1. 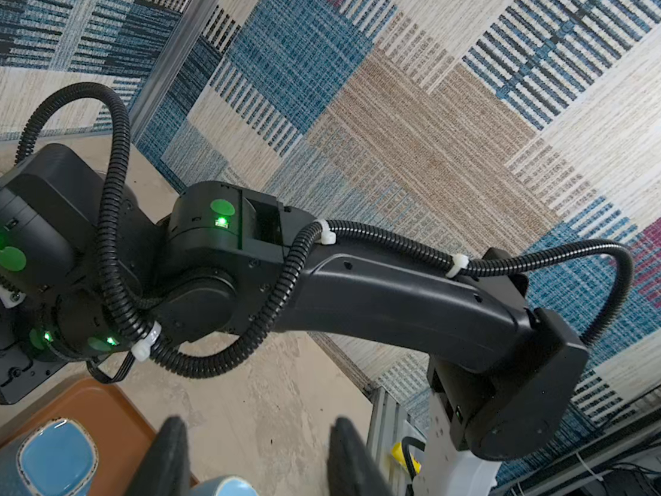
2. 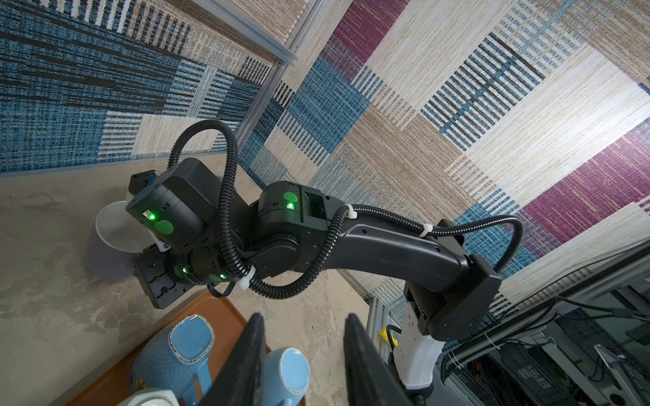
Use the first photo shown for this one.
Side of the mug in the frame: left.
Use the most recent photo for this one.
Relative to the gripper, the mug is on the left.
